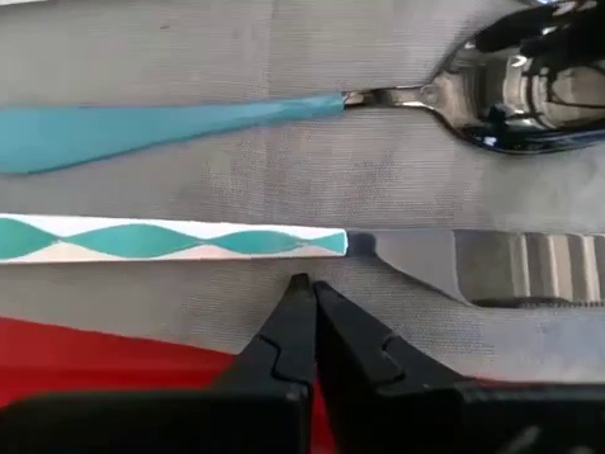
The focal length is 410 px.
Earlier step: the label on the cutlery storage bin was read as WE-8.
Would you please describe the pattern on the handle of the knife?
The handle is white with a row of teal, pointed oval shapes joined end to end.
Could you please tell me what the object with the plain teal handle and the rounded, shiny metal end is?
It is a spoon.
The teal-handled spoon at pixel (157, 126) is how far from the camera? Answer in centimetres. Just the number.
11.6
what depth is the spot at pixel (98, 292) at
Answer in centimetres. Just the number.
12.3
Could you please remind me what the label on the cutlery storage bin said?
The label on the cutlery storage bin said WE-8.
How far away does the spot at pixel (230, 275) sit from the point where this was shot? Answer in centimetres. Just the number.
12.3
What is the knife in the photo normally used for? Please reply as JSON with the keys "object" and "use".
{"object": "knife", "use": "cutting food"}
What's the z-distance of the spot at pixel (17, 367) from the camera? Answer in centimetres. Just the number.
11.9
